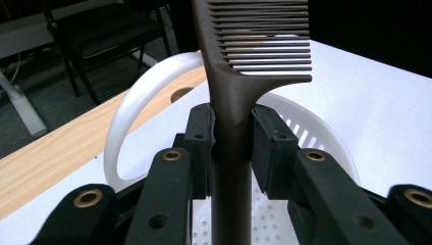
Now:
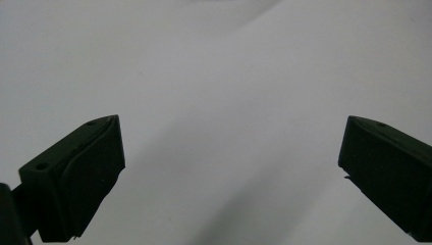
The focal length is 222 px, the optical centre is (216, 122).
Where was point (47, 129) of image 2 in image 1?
out of view
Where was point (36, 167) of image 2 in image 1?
on the gripper
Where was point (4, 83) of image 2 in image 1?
out of view
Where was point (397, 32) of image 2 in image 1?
out of view
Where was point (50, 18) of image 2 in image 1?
out of view
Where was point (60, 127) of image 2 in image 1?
out of view
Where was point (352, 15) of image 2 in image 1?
out of view
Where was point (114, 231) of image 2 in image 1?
out of view
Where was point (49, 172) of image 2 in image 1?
on the gripper
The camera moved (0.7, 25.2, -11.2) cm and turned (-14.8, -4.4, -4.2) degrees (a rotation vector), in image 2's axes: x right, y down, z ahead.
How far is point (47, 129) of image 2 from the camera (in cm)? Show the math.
Match in image 1: out of view, so can't triangulate
Depth ~ 19.1 cm
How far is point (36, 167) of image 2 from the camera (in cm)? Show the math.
Match in image 1: it moves with the camera, so can't triangulate
Depth ~ 5.8 cm
